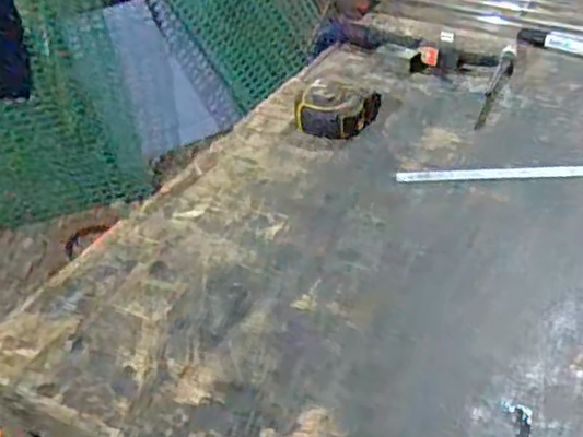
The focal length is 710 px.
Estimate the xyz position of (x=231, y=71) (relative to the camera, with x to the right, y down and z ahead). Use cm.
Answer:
(-18.3, -45.7, 226.1)

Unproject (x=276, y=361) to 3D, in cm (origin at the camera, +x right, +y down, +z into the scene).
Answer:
(-1.1, 11.0, 54.7)

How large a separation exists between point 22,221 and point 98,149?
30.1 centimetres

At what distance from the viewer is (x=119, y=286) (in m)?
0.631

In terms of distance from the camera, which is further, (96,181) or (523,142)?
(96,181)

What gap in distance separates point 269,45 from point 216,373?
1.831 m

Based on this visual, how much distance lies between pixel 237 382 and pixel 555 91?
1.740 feet

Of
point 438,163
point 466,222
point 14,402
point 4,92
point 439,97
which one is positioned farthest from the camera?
point 4,92

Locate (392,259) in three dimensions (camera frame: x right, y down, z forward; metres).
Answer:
(0.090, 0.037, 0.625)

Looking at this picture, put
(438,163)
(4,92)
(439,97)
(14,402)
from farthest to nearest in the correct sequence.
(4,92), (439,97), (438,163), (14,402)

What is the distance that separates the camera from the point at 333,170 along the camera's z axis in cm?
73.6

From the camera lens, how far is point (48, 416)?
21.52 inches

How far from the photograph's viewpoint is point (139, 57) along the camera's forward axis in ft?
7.084

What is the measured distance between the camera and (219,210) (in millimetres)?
707

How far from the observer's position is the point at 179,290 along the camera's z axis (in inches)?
24.48

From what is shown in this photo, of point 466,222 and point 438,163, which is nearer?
point 466,222

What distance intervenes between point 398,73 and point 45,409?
562 millimetres

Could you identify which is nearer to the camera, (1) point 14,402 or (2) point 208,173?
(1) point 14,402

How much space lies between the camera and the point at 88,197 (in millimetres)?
2203

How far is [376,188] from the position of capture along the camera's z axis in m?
0.709

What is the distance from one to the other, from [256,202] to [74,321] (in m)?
0.205

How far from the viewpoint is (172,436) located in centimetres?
50.7

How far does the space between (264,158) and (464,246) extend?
24.8 cm
